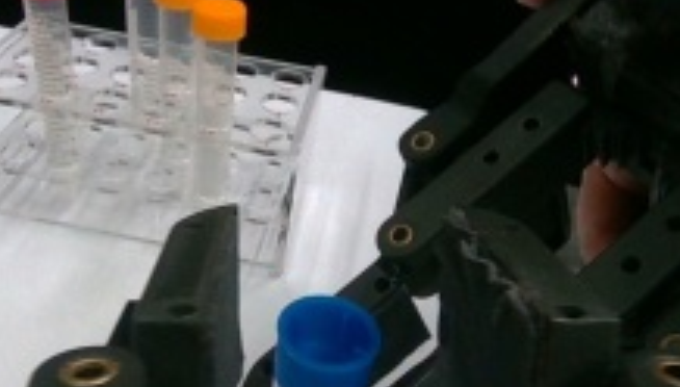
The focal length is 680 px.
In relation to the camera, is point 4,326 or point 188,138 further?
point 188,138

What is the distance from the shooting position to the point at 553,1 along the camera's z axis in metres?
0.152

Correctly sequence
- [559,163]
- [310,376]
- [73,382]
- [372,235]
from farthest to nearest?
[372,235] → [559,163] → [310,376] → [73,382]

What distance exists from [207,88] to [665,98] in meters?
0.194

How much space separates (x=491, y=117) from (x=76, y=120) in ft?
0.692

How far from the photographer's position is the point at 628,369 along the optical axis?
6.9 centimetres

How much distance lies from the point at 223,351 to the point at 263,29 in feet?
2.983

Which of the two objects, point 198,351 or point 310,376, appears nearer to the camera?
point 198,351

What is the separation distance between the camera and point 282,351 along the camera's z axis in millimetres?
104

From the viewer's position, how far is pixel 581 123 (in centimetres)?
14.5

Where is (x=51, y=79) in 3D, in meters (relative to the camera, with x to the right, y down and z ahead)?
(-0.124, -0.049, 0.285)

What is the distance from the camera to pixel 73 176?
31.9 centimetres

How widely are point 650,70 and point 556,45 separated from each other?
0.88 inches

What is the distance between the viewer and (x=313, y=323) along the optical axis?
0.111 metres

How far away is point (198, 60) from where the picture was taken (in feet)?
0.904

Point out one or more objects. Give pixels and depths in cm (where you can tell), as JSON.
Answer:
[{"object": "blue-capped tube", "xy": [322, 369], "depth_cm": 10.2}, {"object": "clear rack", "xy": [135, 148]}]

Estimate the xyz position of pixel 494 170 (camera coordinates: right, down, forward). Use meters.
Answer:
(0.031, -0.004, 0.142)

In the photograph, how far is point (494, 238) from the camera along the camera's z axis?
0.088 metres
